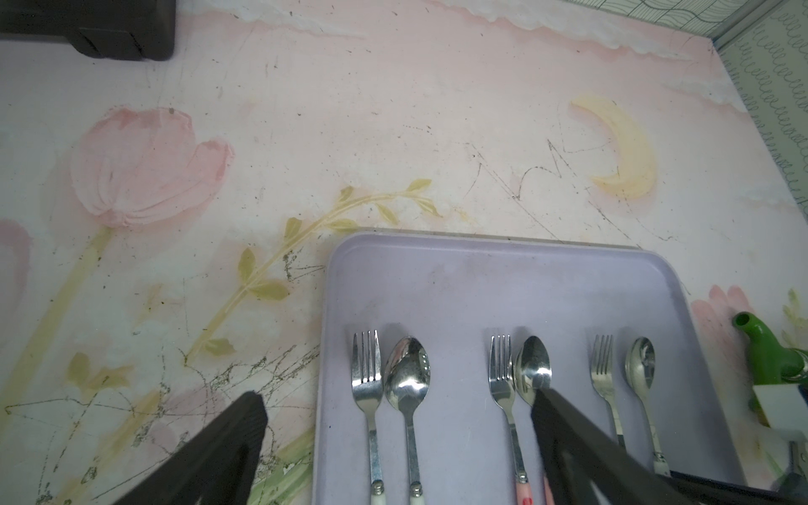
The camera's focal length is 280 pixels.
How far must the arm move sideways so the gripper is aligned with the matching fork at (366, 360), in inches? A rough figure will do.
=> left: 1 in
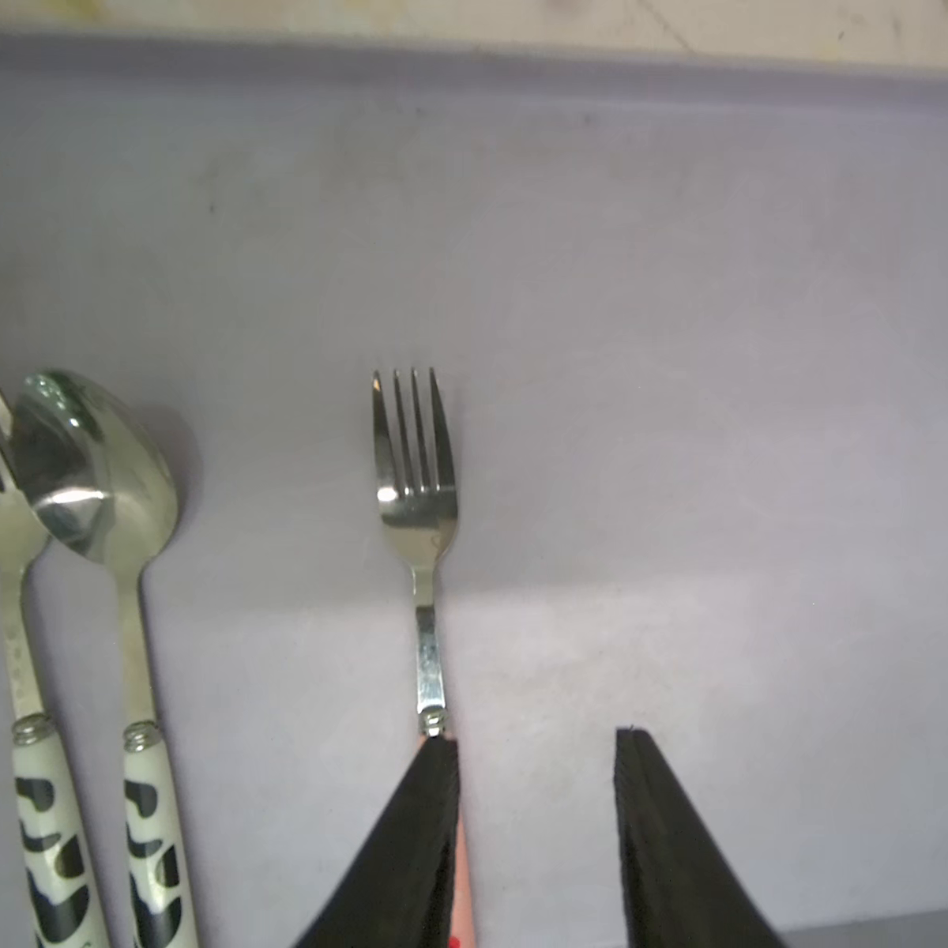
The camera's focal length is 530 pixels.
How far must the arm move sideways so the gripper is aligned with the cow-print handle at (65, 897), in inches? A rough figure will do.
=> left: 5 in
